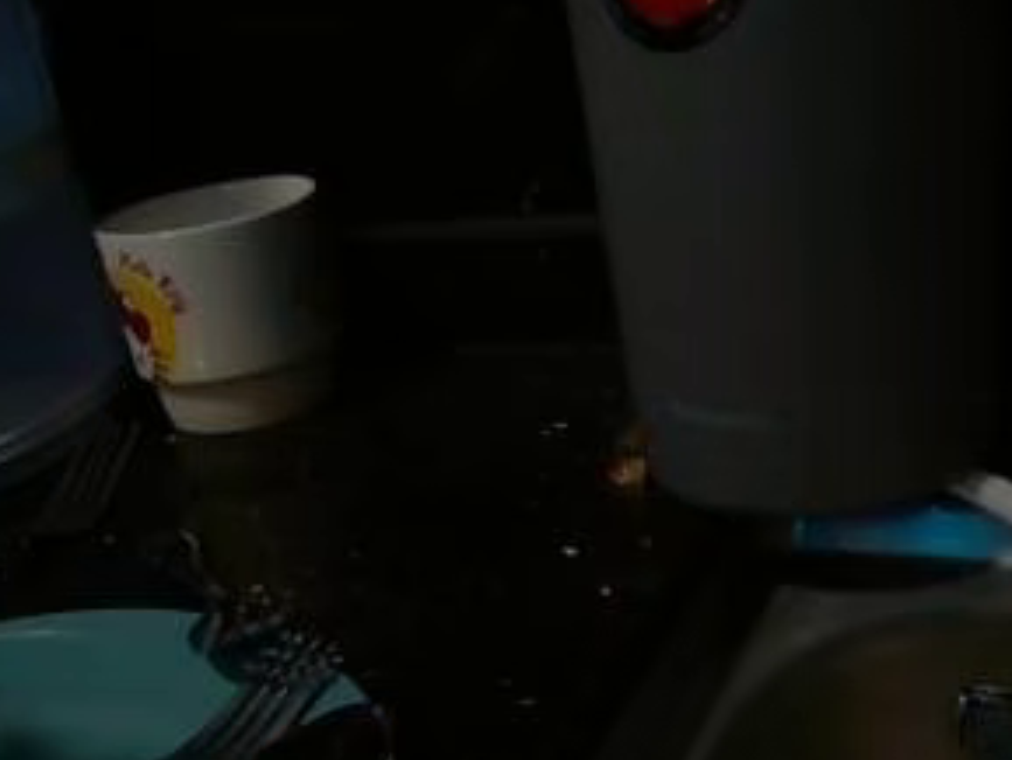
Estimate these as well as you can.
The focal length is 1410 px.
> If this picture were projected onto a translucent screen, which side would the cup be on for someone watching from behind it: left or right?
right
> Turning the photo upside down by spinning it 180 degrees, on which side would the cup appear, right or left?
right
